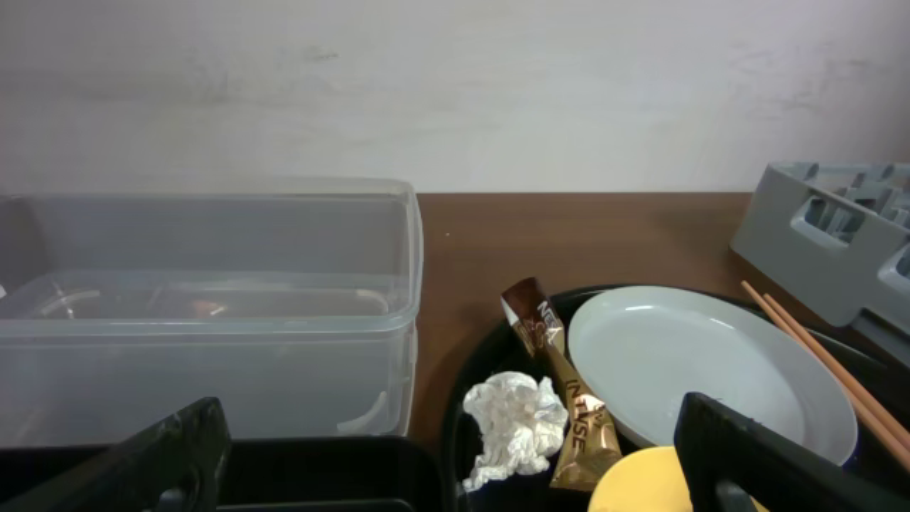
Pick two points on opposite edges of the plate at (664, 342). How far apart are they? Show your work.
Physical size ~ 19.4 cm
Opposite edges: (572, 359), (839, 384)
Apparent size = sqrt((839 - 572)**2 + (384 - 359)**2) = 268 px
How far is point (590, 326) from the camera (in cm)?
37.5
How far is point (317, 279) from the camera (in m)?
0.42
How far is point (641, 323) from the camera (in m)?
0.40
